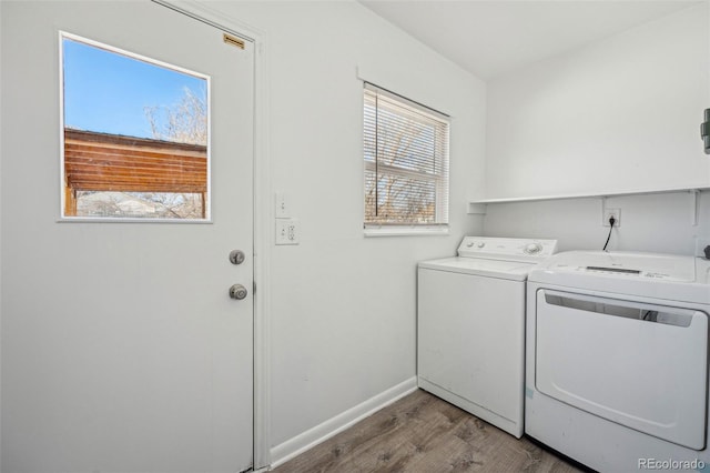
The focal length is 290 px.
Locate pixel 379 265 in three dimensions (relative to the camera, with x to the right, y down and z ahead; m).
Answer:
(0.17, 0.19, 1.90)

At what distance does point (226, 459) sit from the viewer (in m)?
1.31

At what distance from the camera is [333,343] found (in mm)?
1671

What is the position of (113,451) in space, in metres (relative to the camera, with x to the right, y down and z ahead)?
(-0.90, 0.80, 1.07)

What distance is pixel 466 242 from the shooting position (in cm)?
249

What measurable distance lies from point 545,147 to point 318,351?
237 centimetres

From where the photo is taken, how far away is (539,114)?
7.86 ft

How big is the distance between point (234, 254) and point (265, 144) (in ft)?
1.78

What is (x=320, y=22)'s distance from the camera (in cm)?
156

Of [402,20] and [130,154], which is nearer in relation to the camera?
[130,154]

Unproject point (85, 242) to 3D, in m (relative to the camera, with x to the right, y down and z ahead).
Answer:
(-0.94, 0.02, 1.01)

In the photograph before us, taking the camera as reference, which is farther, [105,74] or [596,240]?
[596,240]

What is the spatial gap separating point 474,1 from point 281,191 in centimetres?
162

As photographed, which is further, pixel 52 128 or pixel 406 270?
pixel 406 270

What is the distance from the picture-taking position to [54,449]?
3.18 feet

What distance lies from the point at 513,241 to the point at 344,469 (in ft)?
6.24

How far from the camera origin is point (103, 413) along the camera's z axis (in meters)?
1.05

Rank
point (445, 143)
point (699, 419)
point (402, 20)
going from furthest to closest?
point (445, 143), point (402, 20), point (699, 419)

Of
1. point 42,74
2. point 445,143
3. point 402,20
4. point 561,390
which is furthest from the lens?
point 445,143

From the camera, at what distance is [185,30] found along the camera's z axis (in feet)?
3.86

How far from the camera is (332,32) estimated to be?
1617mm

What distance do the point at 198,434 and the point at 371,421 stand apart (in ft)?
3.26

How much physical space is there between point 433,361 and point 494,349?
1.57 ft
